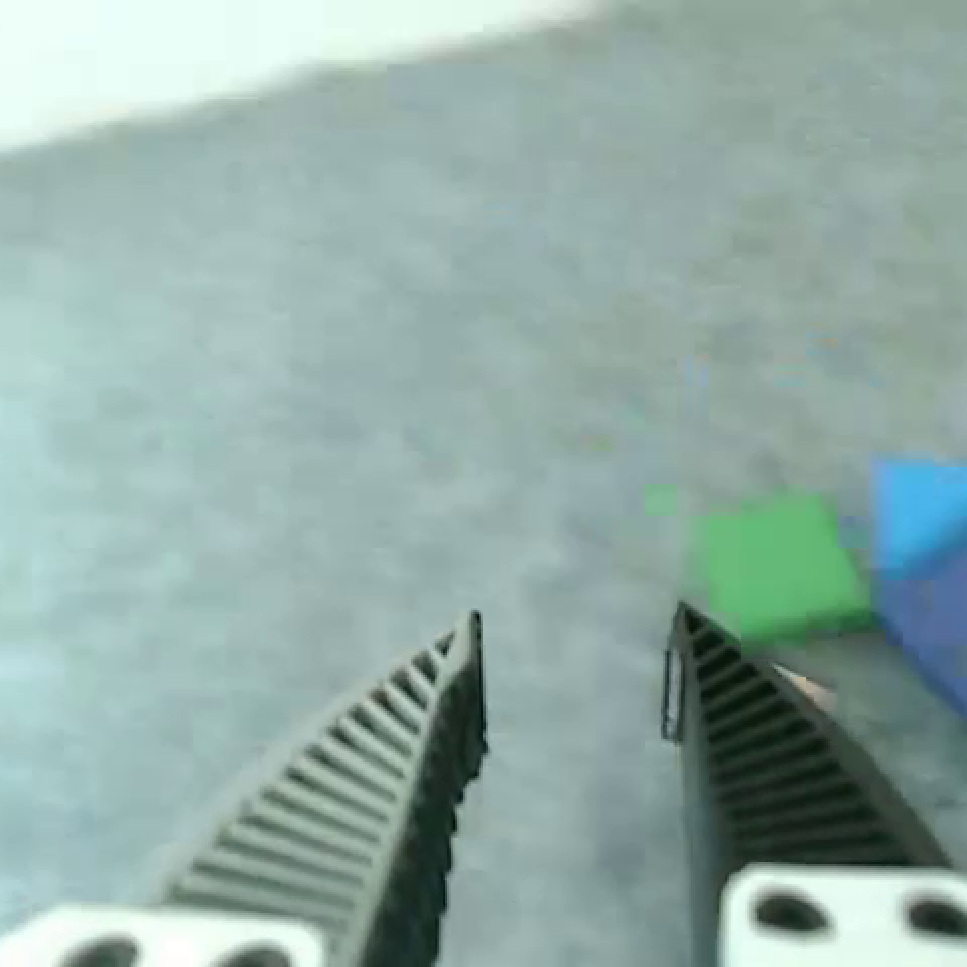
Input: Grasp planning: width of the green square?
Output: 0.033 m
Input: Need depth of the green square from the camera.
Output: 0.209 m
